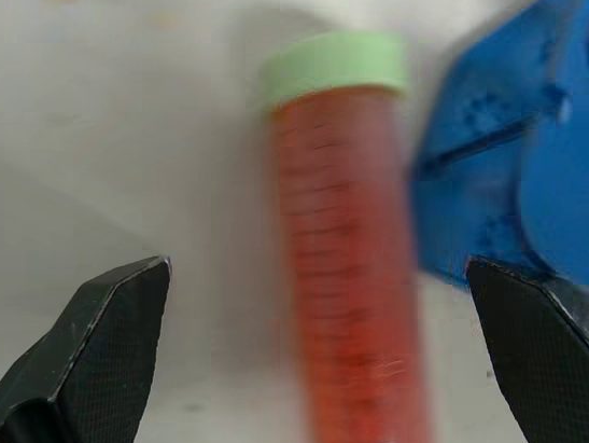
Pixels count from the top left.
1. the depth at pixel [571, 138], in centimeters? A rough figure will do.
approx. 9 centimeters
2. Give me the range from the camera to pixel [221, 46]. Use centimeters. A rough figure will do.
approx. 11 centimeters
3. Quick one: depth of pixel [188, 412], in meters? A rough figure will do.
approx. 0.10 meters
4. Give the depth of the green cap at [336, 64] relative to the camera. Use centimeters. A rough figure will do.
approx. 10 centimeters
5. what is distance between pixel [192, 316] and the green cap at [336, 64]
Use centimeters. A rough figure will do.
approx. 7 centimeters
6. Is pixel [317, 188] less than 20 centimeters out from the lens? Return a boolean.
true
